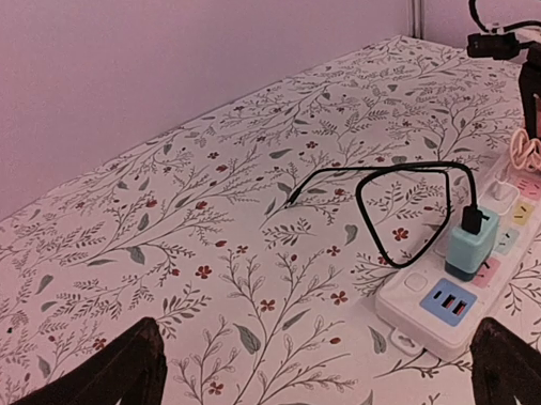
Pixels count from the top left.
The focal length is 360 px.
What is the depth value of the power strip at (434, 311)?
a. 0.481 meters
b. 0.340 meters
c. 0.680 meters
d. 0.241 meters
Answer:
d. 0.241 meters
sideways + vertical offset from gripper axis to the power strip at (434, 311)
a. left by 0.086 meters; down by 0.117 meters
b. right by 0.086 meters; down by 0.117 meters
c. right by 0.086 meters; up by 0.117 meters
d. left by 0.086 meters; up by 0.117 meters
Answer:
b. right by 0.086 meters; down by 0.117 meters
